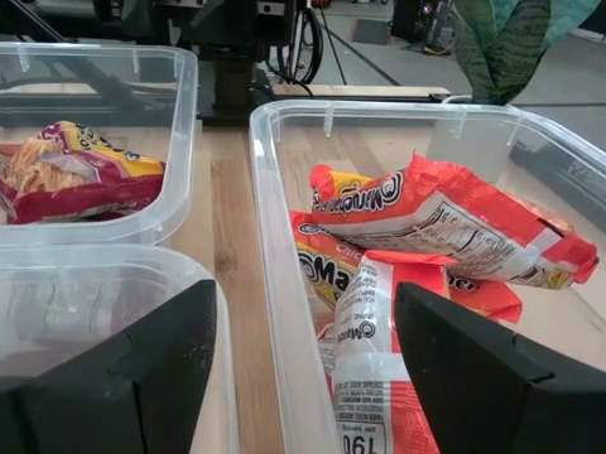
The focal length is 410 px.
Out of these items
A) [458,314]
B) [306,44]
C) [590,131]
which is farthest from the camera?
[590,131]

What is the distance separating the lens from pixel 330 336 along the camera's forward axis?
153mm

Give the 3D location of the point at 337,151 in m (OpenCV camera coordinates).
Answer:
(0.023, -0.050, 0.273)

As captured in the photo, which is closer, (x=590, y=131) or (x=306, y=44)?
(x=306, y=44)

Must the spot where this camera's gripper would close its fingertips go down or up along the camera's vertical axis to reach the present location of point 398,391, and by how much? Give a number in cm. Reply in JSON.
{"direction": "down", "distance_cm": 3.0}

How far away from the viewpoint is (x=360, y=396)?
4.88 inches

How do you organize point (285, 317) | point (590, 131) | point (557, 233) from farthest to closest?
point (590, 131)
point (557, 233)
point (285, 317)

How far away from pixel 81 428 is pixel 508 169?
304 millimetres

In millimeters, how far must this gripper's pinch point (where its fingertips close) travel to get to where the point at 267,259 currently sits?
36

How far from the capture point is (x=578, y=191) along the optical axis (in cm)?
24.3

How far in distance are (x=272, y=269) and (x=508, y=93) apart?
433 mm

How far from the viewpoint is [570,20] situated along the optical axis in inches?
16.89

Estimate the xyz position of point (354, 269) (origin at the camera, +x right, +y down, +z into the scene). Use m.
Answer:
(0.025, 0.021, 0.206)

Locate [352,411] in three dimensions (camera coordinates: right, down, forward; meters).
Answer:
(0.015, 0.056, 0.124)

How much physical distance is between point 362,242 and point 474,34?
347 mm

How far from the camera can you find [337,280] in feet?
0.67

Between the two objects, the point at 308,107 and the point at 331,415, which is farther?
the point at 308,107

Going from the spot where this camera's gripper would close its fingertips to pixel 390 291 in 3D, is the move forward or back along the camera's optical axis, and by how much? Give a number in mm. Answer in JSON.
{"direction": "forward", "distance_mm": 28}

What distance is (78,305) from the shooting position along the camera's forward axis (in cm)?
14.7

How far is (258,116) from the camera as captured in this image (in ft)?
0.77

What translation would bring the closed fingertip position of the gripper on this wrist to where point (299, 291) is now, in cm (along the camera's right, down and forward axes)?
(-0.3, 0.3, 2.1)

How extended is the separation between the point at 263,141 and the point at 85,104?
0.829 feet

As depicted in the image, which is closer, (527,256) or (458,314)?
(458,314)

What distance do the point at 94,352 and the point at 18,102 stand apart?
37.4 centimetres

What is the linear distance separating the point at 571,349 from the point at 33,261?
0.34m

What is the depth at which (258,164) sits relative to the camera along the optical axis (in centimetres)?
19.3

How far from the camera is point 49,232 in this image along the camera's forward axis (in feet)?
0.48
